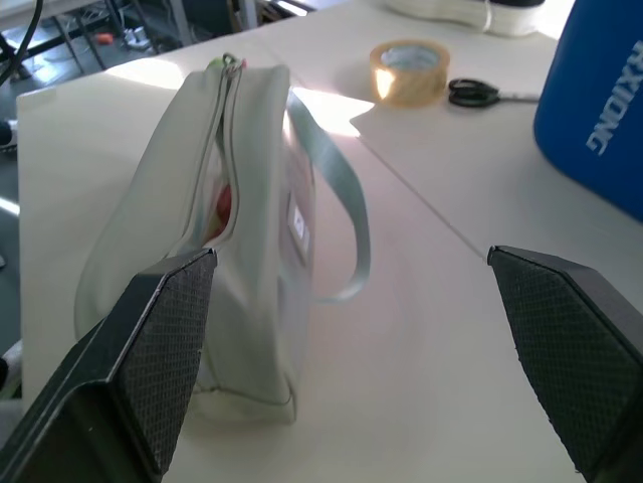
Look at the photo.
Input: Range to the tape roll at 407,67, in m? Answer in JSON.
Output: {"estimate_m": 0.532}
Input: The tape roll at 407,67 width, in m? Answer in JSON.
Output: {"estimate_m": 0.094}
